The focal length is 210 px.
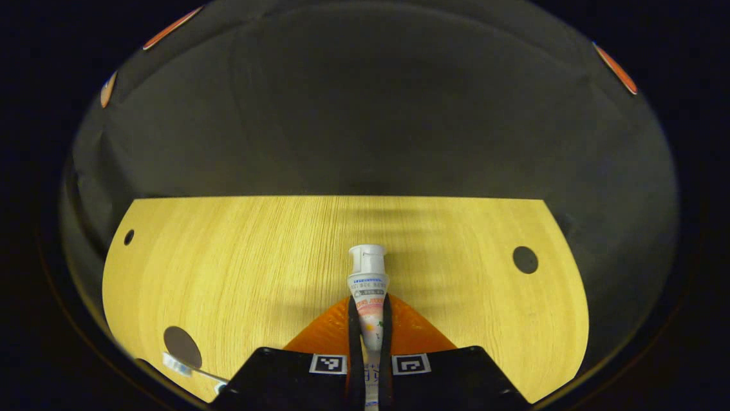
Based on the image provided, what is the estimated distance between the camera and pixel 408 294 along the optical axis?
217mm

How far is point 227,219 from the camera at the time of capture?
0.967 ft

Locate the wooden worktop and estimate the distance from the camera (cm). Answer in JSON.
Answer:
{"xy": [247, 266], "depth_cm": 23.8}

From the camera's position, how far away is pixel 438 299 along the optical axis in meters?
0.210

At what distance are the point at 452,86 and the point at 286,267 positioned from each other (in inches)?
11.68

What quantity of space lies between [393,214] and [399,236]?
0.042 meters

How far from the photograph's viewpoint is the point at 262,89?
15.2 cm

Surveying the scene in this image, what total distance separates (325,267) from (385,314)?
14.0 cm

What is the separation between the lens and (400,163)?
248 millimetres

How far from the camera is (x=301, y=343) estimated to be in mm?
79

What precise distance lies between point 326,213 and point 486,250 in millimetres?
245

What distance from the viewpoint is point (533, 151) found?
19.8 centimetres

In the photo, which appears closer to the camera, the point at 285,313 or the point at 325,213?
the point at 285,313

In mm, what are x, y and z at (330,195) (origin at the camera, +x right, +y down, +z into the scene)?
(-54, -18, 318)

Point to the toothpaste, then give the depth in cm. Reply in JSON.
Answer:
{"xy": [367, 291], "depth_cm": 13.4}

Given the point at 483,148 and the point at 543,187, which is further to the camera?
the point at 543,187

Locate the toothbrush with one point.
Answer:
(183, 366)

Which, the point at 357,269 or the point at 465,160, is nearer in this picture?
the point at 357,269

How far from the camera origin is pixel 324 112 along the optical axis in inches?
7.19

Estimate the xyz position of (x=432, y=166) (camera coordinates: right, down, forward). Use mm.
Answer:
(85, -57, 249)
